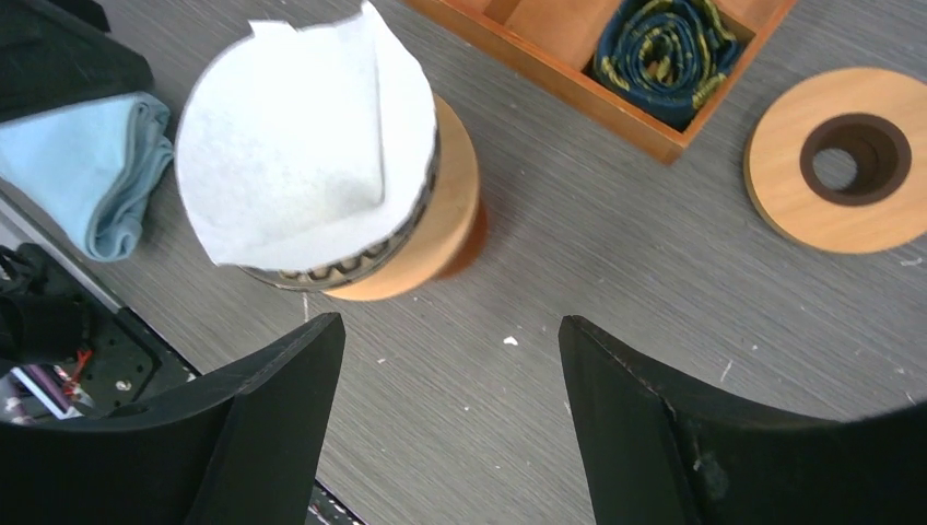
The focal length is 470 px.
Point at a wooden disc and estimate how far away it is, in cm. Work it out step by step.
Position in the image: (854, 109)
Edge pixels: (835, 71), (835, 252)
Apparent size = 252 - 71 = 181 px
True size: about 11.7 cm
Distance = focal length * true size / apparent size = 470 * 11.7 / 181 = 30.4 cm
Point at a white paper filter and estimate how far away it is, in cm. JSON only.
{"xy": [307, 130], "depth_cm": 17.4}
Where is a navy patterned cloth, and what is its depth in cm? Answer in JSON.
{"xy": [667, 51], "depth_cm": 31.6}
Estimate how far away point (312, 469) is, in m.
0.122
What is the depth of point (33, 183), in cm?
40.0
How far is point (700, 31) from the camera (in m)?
0.302
